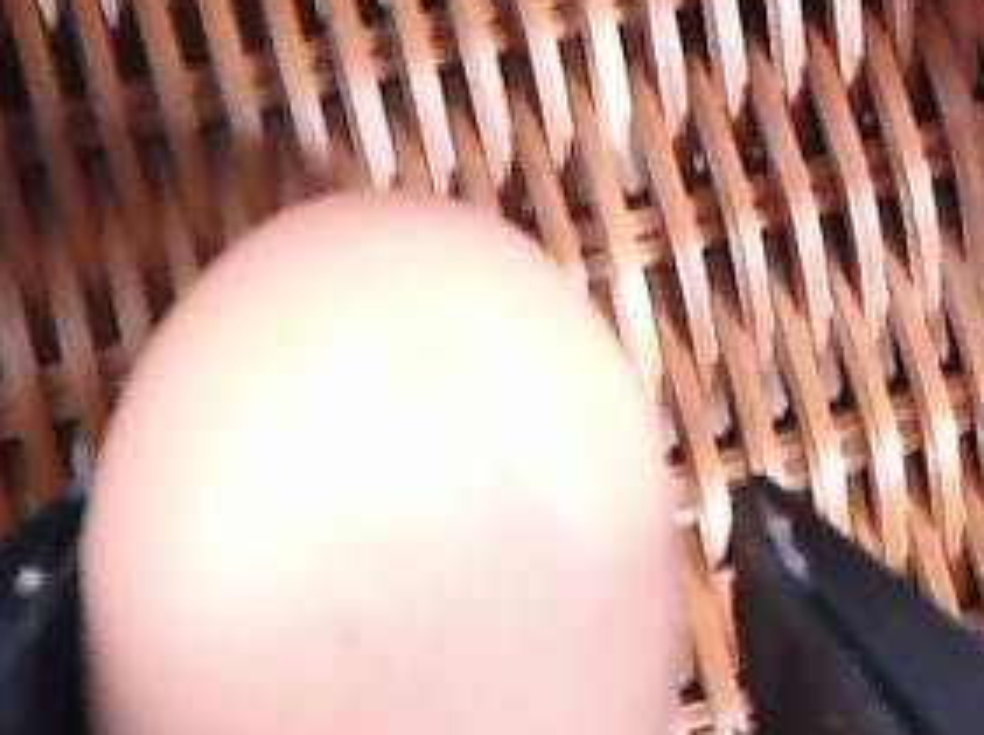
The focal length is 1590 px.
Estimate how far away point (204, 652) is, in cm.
9.9
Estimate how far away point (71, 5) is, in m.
0.134
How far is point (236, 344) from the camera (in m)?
0.105
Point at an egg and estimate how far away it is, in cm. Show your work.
Position in the image: (383, 631)
Edge pixels: (82, 593), (677, 593)
Size in the image = 677 - 82 = 595 px
True size ≈ 4.0 cm
Distance from the camera = focal length × true size / size in the image = 1590 × 4.0 / 595 = 10.7 cm
